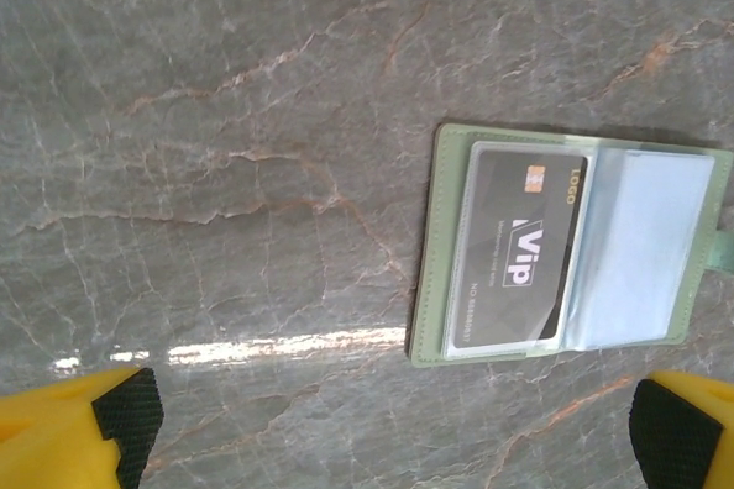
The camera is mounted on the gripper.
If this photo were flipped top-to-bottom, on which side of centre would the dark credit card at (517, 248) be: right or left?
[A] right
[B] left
[A]
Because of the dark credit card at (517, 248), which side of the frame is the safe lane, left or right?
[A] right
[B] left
[B]
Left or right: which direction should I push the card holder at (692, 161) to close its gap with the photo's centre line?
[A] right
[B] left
[B]
